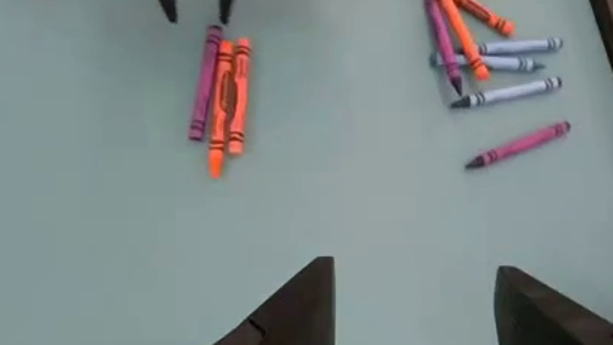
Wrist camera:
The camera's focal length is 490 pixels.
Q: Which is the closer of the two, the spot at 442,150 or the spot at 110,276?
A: the spot at 110,276
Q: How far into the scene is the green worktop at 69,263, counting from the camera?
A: 289mm
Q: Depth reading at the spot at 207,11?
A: 350mm
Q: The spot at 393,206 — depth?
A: 320mm
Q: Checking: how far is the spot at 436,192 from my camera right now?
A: 326mm
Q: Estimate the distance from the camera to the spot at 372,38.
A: 359mm
